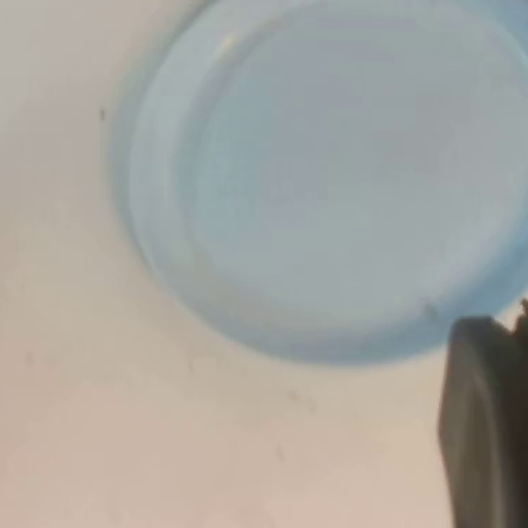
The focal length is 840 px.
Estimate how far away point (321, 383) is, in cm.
35.0
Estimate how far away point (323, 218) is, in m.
0.365
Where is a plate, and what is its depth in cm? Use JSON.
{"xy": [361, 151], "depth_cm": 36.7}
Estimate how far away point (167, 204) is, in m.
0.387
